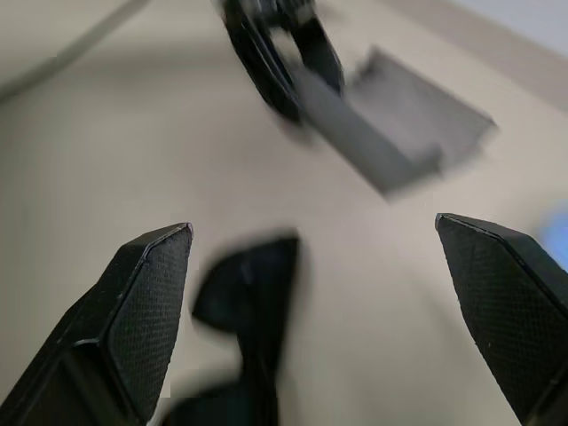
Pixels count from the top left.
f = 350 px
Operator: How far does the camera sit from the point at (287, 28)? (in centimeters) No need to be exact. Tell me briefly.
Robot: The range from the camera to the point at (287, 28) is 28 centimeters.
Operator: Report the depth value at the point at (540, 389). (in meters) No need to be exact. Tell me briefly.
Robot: The distance from the camera to the point at (540, 389) is 0.06 meters.
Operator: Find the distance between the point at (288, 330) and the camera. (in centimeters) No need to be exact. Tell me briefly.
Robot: The point at (288, 330) is at a depth of 17 centimeters.
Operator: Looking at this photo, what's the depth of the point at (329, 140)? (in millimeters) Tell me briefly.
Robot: The point at (329, 140) has a depth from the camera of 288 millimeters.
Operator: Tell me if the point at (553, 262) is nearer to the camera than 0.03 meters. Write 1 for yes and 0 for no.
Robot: 0
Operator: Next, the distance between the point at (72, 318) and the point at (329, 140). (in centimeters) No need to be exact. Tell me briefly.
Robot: The point at (72, 318) and the point at (329, 140) sit about 25 centimeters from each other.
